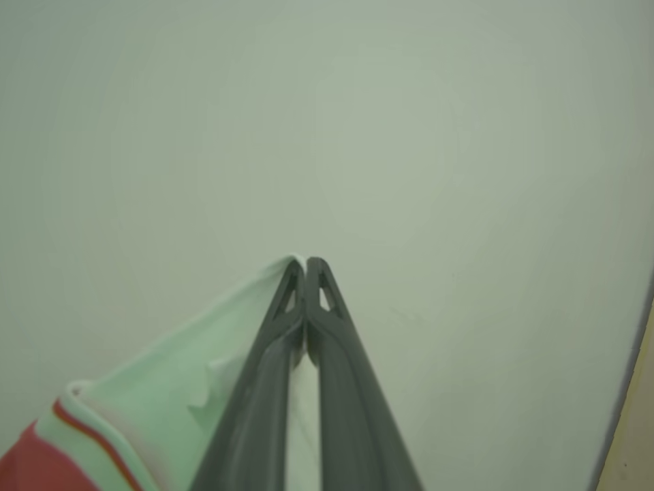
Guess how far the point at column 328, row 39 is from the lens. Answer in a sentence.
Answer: From where the picture was taken, the point at column 328, row 39 is about 18.5 inches away.
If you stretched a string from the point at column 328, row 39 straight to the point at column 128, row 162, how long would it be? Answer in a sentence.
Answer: The 3D distance between the point at column 328, row 39 and the point at column 128, row 162 comes to 12.5 inches.
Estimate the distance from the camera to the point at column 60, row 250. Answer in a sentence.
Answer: Looking through the camera, the point at column 60, row 250 is about 13.6 inches away.
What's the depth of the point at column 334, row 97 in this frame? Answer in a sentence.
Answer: The distance from the camera to the point at column 334, row 97 is 18.8 inches.
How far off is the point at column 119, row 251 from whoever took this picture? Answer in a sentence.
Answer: The distance between the lens and the point at column 119, row 251 is 14.7 inches.
